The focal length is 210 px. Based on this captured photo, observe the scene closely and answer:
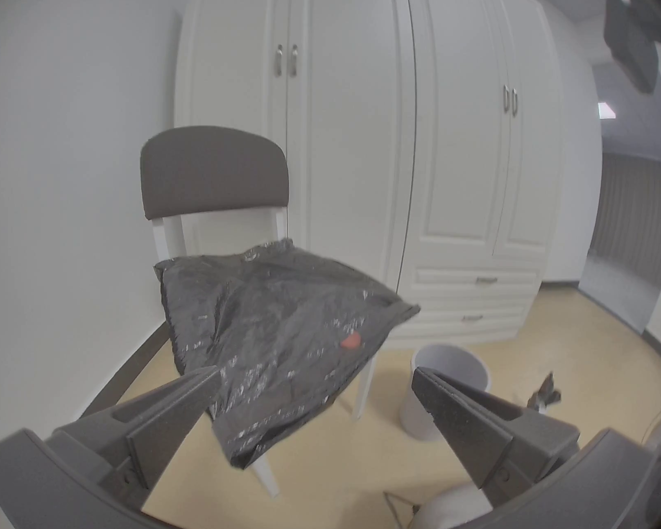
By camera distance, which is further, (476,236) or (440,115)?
(476,236)

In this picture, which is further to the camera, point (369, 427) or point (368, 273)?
point (368, 273)

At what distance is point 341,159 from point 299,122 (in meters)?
0.170

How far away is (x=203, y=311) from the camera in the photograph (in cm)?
29.0

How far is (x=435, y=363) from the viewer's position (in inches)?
23.70

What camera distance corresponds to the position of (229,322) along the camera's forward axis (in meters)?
0.284

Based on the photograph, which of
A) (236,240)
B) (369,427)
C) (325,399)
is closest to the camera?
(325,399)

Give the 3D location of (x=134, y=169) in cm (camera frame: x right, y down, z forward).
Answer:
(-68.8, -34.4, 53.0)

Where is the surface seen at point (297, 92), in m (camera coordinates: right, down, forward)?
(-0.089, -0.512, 0.523)

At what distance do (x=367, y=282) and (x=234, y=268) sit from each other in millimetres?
302

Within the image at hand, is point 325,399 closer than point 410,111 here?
Yes

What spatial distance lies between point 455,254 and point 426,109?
0.507m

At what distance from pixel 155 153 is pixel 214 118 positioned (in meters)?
0.320

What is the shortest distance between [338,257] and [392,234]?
0.197 metres

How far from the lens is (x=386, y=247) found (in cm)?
71.2

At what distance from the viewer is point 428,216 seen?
0.677 m

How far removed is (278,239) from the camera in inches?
24.61

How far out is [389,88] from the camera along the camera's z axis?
1.723 feet

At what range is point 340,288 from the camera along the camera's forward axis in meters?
0.389

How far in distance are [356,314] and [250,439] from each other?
23.1cm

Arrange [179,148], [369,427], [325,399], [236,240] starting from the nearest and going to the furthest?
[325,399] → [179,148] → [369,427] → [236,240]

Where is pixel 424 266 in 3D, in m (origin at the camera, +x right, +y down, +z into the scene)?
(0.344, 0.008, 0.742)

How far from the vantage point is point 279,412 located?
6.75 inches
